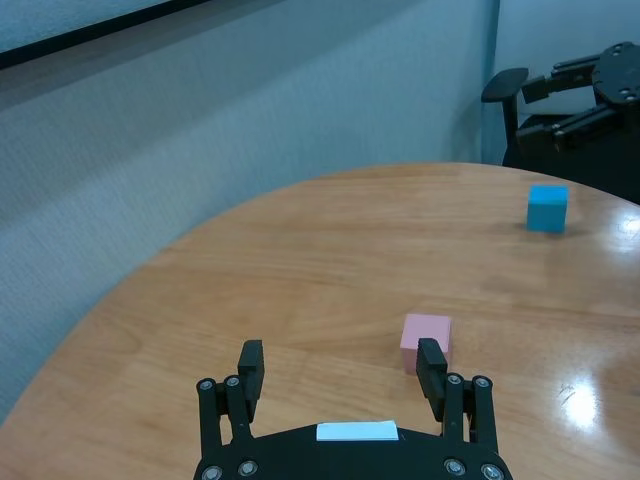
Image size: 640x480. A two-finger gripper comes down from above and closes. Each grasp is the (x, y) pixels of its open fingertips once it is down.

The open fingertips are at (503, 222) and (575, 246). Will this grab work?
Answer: No

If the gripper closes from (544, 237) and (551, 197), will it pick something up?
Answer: Yes

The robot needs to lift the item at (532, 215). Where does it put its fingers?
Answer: [[514, 215], [579, 217]]

